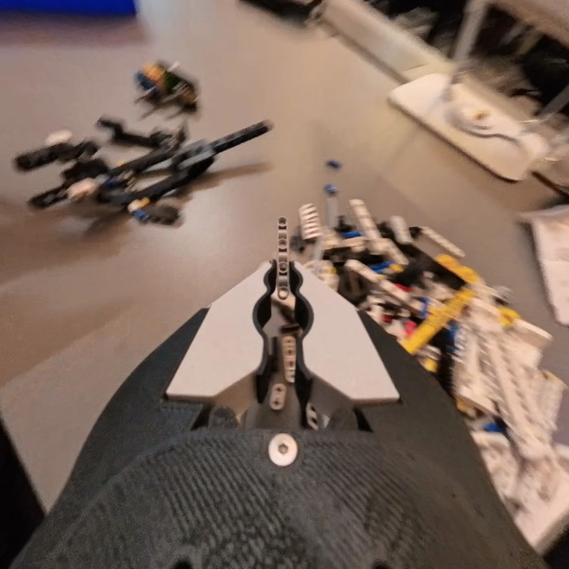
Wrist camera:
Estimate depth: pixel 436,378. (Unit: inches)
Pixel 436,378 sits about 6.9in away.
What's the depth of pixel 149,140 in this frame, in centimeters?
About 23.0cm.
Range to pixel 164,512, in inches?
Pixel 164,512 sits about 1.6in away.
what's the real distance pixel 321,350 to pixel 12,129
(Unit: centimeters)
approx 33.6cm
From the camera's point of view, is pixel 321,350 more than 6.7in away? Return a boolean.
false
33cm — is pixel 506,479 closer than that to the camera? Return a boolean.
true
